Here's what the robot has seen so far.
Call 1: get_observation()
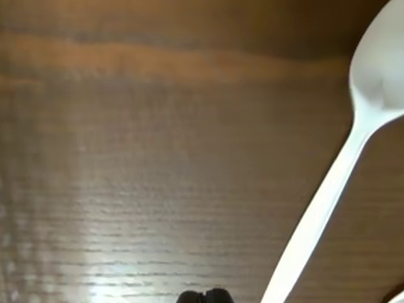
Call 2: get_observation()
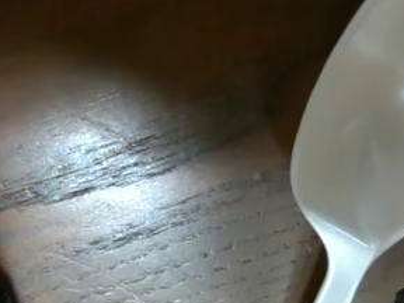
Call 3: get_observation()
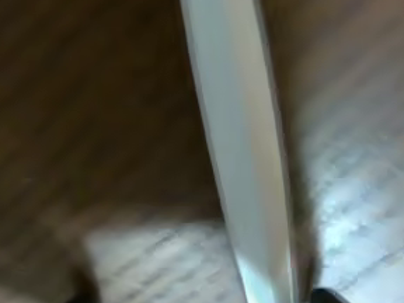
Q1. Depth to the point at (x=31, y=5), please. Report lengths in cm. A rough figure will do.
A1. 7

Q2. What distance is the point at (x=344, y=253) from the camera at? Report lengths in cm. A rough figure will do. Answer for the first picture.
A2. 21

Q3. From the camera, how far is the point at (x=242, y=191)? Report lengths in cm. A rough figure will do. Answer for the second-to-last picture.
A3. 9

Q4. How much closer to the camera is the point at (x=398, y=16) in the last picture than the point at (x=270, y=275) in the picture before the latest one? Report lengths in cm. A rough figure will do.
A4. 3

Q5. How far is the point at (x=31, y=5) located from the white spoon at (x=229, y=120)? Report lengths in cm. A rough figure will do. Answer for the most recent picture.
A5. 3

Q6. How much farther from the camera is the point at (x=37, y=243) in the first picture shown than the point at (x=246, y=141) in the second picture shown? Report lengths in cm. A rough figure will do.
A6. 13

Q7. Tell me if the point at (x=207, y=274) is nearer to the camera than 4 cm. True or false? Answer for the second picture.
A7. False.

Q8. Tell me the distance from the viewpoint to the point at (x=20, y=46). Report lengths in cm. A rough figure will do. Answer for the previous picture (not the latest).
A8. 7

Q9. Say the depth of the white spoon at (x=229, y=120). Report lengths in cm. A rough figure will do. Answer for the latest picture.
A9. 7

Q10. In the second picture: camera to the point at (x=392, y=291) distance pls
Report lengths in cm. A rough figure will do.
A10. 11

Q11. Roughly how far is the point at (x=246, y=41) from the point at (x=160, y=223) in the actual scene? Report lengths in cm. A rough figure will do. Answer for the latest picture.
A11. 4

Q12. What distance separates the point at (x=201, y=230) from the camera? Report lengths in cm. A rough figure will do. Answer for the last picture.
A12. 9

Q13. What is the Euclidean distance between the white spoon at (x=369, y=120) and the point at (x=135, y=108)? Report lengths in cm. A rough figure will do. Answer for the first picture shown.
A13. 11

